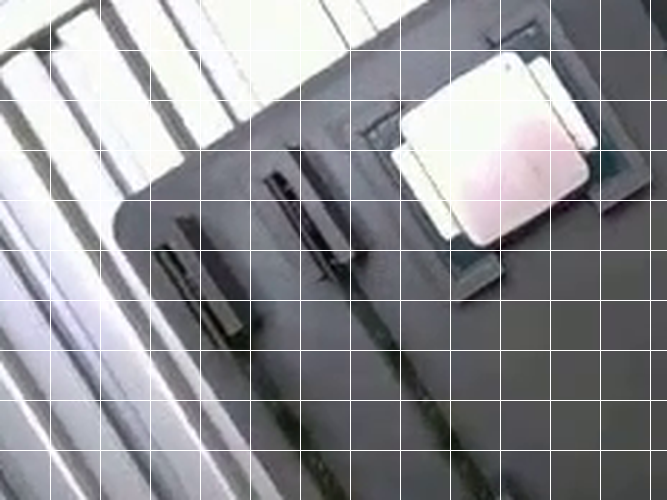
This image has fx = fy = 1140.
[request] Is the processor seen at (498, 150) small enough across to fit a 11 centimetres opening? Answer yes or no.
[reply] yes
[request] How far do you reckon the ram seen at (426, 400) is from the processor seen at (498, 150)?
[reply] Looks like 7 centimetres.
